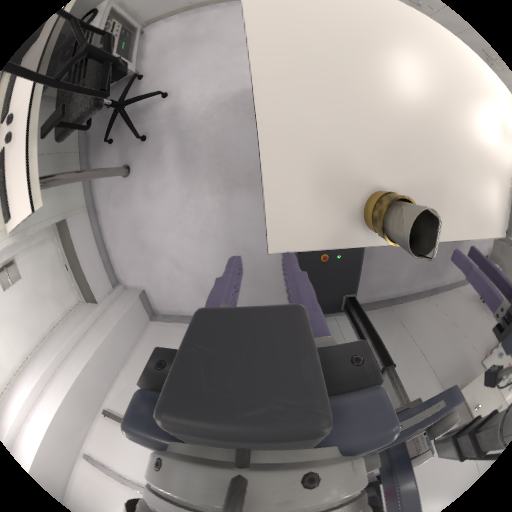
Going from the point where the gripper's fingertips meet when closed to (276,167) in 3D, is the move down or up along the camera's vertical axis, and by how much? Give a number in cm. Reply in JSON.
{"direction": "up", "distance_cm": 18.0}

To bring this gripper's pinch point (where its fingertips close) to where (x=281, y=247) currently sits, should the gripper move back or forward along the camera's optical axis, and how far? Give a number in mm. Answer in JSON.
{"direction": "forward", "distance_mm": 245}

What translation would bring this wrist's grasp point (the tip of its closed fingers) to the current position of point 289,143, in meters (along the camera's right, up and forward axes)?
(0.060, 0.226, 0.155)

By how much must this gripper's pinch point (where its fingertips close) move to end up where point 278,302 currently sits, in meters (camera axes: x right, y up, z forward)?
(0.189, -0.396, 1.431)

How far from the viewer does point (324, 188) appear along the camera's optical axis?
0.36 m

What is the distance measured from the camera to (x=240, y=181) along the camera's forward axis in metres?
1.21

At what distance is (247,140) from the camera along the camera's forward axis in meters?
1.10

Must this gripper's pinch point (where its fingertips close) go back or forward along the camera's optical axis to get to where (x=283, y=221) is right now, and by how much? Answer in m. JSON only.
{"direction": "forward", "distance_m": 0.221}

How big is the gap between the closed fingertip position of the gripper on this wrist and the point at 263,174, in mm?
248

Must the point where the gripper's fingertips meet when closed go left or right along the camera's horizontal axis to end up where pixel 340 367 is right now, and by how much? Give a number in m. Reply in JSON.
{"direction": "right", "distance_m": 0.021}

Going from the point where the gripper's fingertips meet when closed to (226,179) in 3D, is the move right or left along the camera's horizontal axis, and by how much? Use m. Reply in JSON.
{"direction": "left", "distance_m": 0.206}

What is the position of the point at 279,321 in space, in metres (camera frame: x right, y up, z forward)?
(0.006, -0.016, 0.043)

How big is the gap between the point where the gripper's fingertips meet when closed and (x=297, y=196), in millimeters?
248

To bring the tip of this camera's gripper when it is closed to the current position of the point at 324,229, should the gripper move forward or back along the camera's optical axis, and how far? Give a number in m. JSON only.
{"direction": "forward", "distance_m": 0.224}

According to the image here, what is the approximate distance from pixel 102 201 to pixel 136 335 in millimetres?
1249

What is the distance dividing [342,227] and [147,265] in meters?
1.61

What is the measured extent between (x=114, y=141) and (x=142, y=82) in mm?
546

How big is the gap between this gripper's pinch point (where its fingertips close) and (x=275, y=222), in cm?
23.8

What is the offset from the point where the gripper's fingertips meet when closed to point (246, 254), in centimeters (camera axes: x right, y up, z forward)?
(-7.7, 1.7, 125.9)

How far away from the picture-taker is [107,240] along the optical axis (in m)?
1.42
